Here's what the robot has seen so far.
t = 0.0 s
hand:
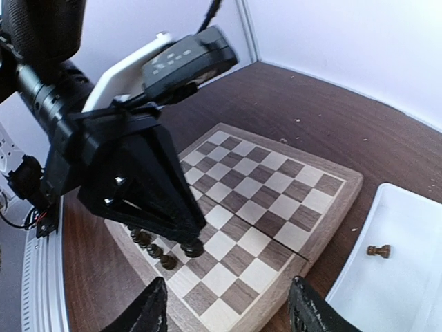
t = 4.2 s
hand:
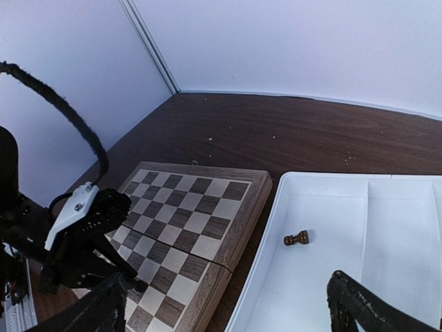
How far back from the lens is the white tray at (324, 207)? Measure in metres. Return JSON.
{"result_m": 0.268}
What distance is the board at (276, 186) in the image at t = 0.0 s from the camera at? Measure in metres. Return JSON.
{"result_m": 0.307}
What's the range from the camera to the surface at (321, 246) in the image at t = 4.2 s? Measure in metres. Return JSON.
{"result_m": 0.236}
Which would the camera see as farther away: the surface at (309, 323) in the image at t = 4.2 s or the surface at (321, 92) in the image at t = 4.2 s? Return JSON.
{"result": "surface at (321, 92) in the image at t = 4.2 s"}
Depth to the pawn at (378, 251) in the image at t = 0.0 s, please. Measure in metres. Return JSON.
{"result_m": 0.211}
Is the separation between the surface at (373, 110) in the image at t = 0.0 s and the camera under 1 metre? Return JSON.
{"result": true}
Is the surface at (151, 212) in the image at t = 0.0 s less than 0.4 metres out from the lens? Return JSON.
{"result": true}
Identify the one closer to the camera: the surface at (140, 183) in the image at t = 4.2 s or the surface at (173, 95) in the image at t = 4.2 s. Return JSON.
{"result": "surface at (140, 183) in the image at t = 4.2 s"}
